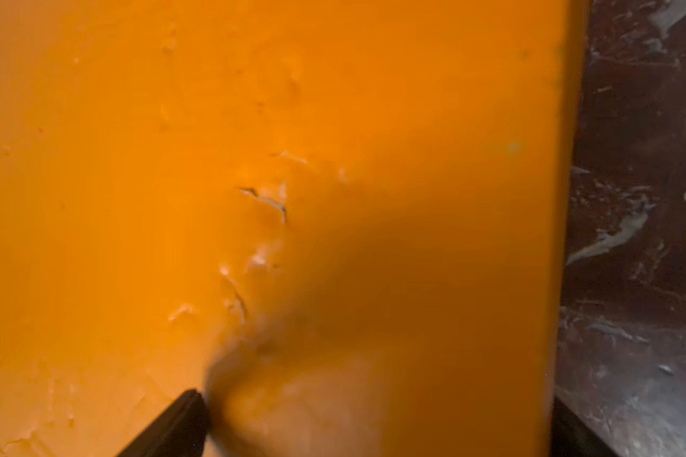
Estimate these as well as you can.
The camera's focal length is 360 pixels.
Measured along the approach axis, the fingertips are short of the orange shoebox at (248, 80) by 3 cm.
To line up with the orange shoebox at (248, 80), the gripper must shift left.
According to the wrist camera, the orange shoebox at (248, 80) sits relative to the claw's center line at 7 cm up.
